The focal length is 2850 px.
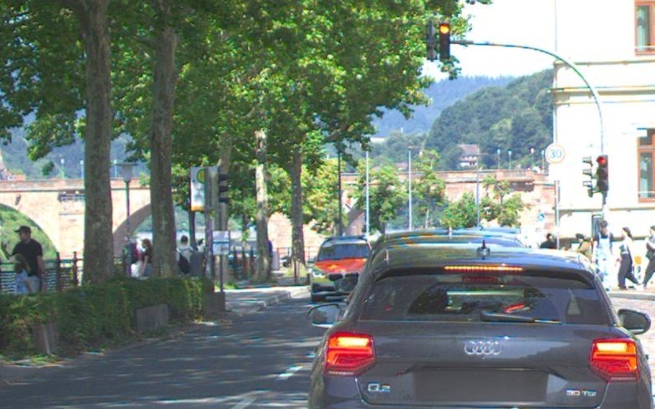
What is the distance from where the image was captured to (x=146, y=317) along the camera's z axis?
47.3m

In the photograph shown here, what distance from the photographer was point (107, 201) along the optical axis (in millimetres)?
52123

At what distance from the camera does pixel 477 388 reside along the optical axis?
14.1 meters

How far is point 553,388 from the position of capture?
13.9 metres

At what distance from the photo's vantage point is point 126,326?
44582 millimetres

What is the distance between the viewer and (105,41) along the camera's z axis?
202 feet

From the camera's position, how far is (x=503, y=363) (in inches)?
545

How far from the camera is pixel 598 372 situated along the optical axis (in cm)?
1398
